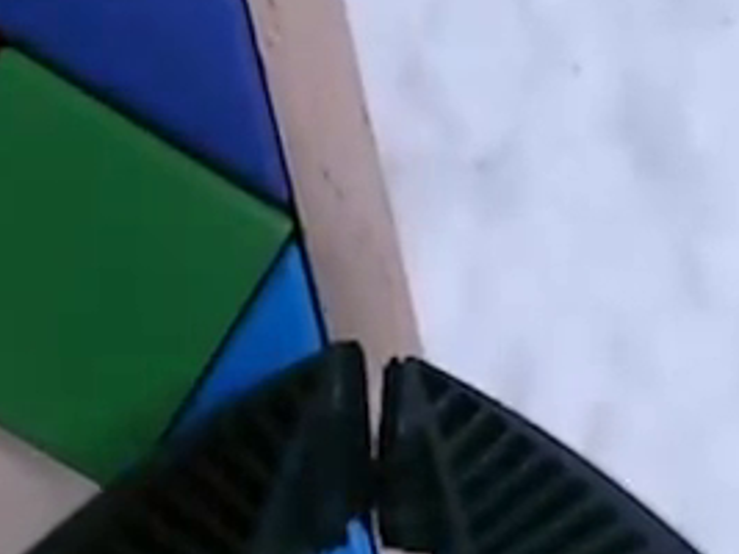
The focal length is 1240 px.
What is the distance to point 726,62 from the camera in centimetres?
14.3

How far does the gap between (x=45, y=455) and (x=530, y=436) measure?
0.062 m

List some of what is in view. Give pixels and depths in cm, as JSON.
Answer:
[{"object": "green square", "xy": [65, 256], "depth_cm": 13.9}, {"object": "small blue triangle", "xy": [267, 350], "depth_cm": 14.2}]

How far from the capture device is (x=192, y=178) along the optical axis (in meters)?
0.137

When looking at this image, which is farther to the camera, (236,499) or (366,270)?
(366,270)

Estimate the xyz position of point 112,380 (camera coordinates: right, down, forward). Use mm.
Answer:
(-29, 12, 142)

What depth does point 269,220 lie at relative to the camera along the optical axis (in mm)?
138

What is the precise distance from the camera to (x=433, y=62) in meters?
0.143

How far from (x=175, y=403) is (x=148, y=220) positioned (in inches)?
0.82

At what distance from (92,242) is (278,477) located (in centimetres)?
4.1

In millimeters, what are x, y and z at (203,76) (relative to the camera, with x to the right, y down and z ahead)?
(-18, -22, 135)

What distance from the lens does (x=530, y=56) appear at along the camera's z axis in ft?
0.469

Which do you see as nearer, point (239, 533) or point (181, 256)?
point (239, 533)

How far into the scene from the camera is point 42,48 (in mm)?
135

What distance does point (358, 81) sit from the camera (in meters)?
0.138

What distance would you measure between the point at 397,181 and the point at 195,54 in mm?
27

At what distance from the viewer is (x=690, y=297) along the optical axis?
147mm

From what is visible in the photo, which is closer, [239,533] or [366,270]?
[239,533]
